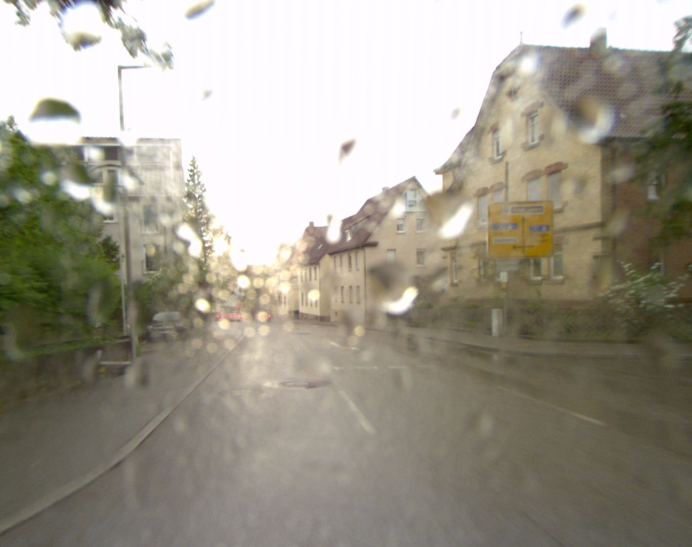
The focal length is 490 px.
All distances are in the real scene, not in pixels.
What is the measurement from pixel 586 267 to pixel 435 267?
23.5 metres

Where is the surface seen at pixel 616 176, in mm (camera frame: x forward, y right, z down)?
(20506, 9892, -3546)

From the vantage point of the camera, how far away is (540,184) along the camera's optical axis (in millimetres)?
23719

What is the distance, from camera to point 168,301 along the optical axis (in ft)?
90.1

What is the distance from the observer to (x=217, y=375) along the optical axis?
1153cm

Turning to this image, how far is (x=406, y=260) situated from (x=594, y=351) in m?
29.5

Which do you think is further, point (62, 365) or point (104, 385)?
point (104, 385)

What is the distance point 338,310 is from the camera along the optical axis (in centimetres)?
4965

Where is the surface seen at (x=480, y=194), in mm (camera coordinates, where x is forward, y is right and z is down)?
(27703, 6842, -4057)

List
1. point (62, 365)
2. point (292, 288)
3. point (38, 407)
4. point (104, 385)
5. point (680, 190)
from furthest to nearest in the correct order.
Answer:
point (292, 288) → point (680, 190) → point (104, 385) → point (62, 365) → point (38, 407)

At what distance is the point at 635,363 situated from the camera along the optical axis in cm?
1278

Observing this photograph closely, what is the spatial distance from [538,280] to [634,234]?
3977 millimetres

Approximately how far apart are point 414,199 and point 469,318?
22193mm

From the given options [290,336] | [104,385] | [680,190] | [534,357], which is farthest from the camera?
[290,336]

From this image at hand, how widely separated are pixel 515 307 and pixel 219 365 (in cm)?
1569

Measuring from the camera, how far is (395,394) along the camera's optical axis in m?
8.73

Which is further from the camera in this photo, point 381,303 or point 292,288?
point 292,288

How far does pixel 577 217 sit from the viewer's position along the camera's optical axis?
70.6 feet

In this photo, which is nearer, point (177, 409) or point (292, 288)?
point (177, 409)

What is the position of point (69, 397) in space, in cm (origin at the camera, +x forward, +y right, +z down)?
(824, -520, 231)

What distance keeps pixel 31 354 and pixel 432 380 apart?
7824 millimetres

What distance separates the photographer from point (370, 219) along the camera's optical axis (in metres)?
45.6

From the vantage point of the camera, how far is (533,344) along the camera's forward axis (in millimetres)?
16314
